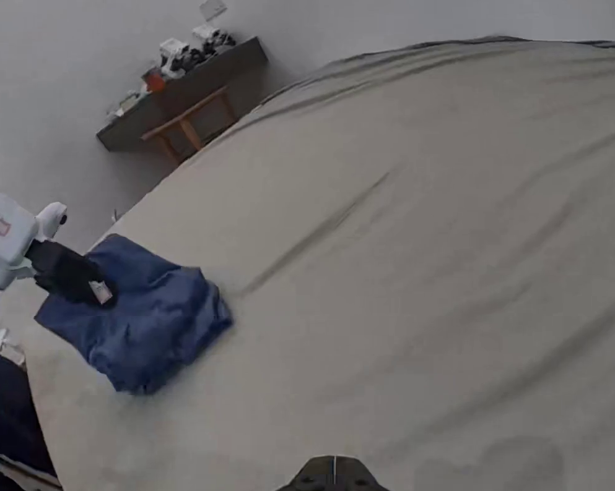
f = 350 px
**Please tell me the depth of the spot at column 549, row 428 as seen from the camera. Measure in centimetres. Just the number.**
16.7

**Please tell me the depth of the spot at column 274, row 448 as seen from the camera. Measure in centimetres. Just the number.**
24.2

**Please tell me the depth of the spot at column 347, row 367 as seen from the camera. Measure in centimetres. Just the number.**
27.4

